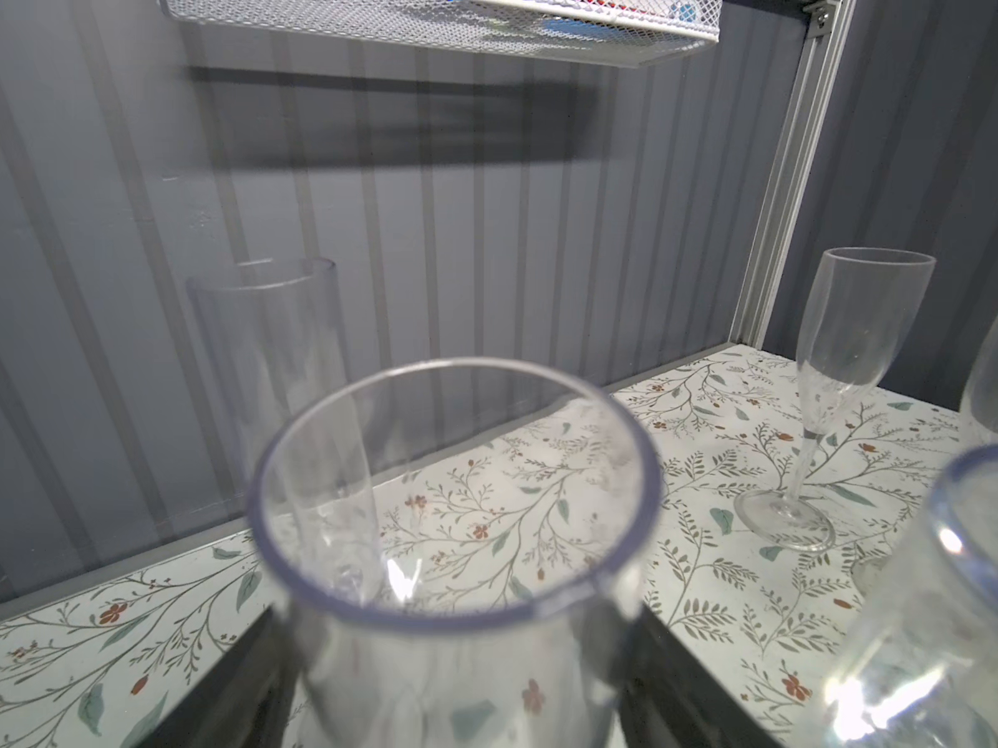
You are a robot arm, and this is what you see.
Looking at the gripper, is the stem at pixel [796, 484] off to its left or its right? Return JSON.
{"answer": "right"}
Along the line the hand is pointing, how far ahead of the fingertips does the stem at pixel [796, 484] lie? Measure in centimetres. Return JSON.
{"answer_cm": 20.5}
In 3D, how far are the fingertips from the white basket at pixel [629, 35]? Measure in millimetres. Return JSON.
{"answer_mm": 379}
